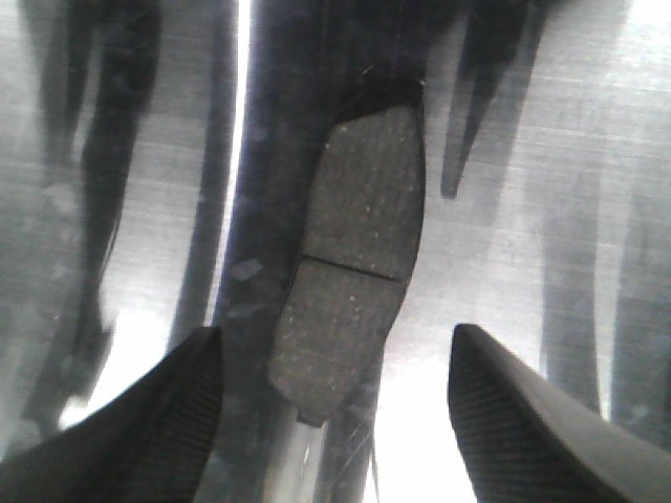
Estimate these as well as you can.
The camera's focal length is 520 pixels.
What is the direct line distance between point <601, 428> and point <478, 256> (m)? 0.097
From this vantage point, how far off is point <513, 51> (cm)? 15.5
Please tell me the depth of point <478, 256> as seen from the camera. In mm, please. 172
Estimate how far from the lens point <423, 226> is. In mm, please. 170
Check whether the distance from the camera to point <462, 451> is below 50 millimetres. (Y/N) N
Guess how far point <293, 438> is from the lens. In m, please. 0.152
